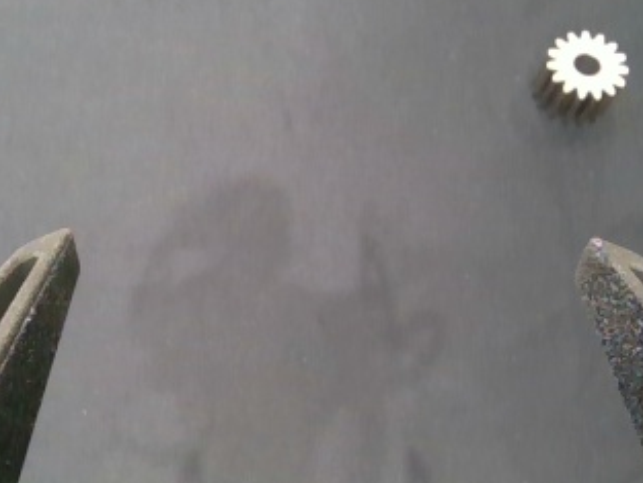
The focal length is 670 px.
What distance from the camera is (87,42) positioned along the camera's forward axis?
0.392 m

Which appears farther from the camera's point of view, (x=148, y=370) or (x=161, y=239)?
(x=161, y=239)

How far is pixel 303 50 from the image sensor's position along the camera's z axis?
39.8 cm

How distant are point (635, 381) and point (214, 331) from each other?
249mm

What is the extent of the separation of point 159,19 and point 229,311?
0.614ft

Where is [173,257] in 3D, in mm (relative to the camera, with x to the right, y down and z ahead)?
(-78, 9, 347)

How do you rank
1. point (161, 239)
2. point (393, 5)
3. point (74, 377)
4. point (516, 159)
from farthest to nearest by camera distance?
point (393, 5) > point (516, 159) > point (161, 239) > point (74, 377)

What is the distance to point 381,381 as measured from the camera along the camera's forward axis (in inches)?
12.96

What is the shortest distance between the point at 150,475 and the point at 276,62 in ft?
0.782

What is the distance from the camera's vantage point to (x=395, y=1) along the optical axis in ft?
1.355

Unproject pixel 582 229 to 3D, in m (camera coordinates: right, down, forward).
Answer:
(0.137, -0.006, 0.364)

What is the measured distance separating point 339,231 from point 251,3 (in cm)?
15.7

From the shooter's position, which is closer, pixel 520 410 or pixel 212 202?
pixel 520 410

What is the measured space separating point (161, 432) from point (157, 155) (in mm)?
151

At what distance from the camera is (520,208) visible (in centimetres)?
36.7

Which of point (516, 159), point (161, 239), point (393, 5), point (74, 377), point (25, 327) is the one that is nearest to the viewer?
point (25, 327)

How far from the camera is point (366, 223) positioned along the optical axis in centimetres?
35.9

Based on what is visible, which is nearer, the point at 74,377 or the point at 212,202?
the point at 74,377

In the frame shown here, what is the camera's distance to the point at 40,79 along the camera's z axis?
1.253 ft

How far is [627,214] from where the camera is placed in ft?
1.209

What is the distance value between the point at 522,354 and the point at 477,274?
46 mm

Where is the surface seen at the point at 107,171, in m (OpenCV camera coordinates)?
(-0.118, -0.038, 0.363)

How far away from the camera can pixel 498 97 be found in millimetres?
391
